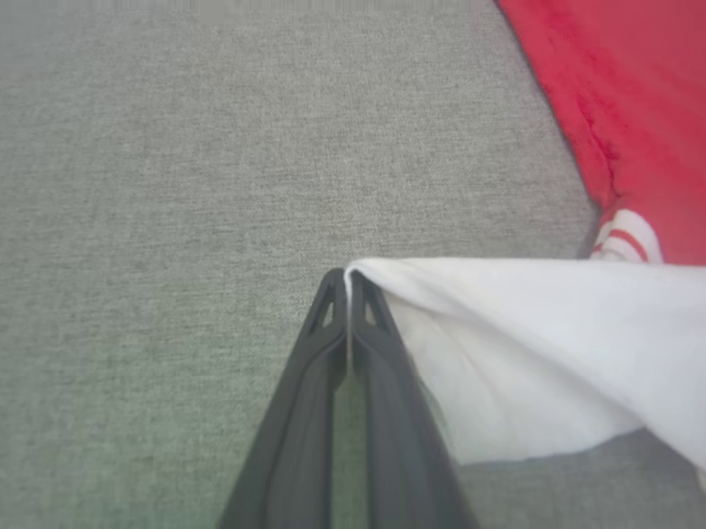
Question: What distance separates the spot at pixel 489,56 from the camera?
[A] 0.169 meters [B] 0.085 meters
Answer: A

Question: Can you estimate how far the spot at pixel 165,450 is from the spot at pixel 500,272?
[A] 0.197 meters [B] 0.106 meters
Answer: B

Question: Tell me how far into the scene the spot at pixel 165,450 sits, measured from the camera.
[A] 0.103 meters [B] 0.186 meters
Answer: A

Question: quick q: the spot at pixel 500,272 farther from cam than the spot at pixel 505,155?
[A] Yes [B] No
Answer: B

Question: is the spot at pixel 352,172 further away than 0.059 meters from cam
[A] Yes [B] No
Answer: A

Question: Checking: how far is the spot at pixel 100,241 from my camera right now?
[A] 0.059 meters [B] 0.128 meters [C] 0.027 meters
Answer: B

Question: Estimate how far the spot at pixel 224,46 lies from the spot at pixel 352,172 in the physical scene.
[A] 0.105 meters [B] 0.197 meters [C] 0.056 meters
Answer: A

